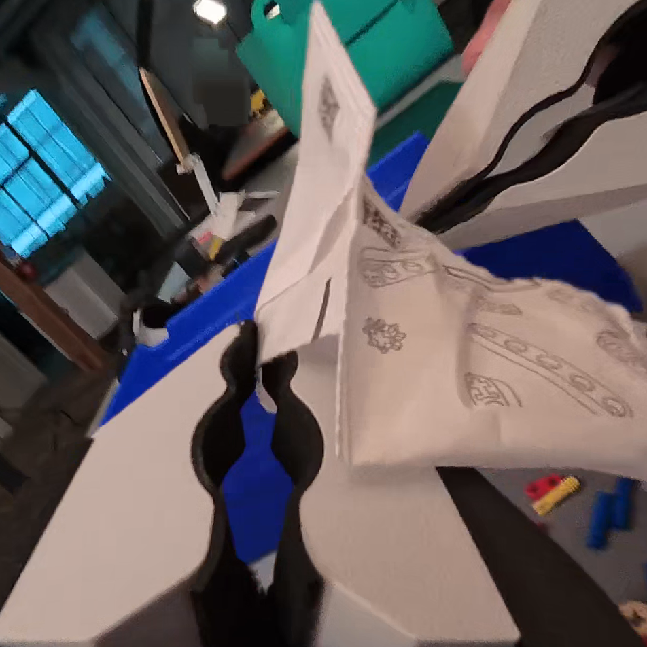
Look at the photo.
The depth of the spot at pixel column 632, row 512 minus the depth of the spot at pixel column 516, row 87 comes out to eight centimetres.
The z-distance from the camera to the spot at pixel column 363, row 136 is eleven centimetres.
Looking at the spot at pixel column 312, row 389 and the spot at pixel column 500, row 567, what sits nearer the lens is the spot at pixel column 500, row 567.
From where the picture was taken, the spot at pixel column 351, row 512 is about eight centimetres away.
